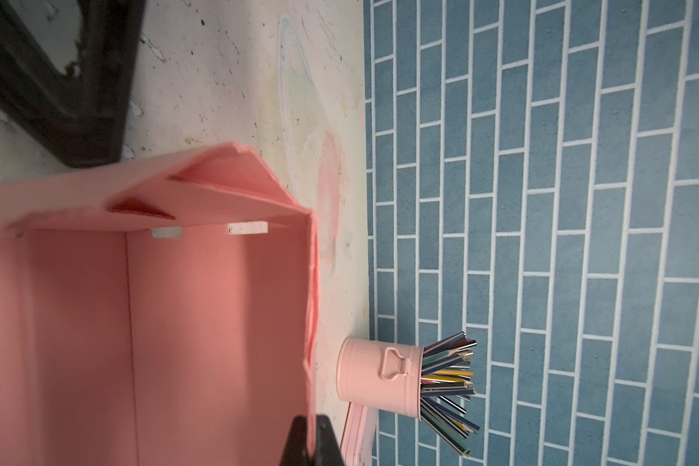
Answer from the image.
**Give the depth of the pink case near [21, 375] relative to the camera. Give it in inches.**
4 in or so.

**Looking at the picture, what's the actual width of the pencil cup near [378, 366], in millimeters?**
roughly 113 mm

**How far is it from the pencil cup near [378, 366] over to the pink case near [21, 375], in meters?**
Approximately 0.37 m.

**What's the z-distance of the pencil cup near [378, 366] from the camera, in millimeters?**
403 mm, roughly.

